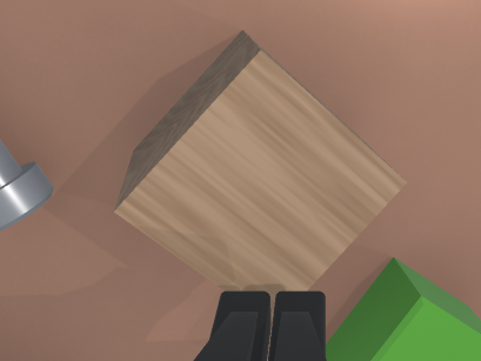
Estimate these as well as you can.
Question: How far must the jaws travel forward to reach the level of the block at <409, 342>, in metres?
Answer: About 0.030 metres.

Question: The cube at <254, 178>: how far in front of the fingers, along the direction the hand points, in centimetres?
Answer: About 1.2 centimetres.

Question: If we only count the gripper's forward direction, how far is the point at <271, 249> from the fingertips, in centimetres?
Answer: About 1.0 centimetres.

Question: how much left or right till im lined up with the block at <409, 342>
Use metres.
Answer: 0.033 metres right.

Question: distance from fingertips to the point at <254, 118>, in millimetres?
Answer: About 39 millimetres.

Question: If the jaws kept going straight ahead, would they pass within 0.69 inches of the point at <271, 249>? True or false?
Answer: True.

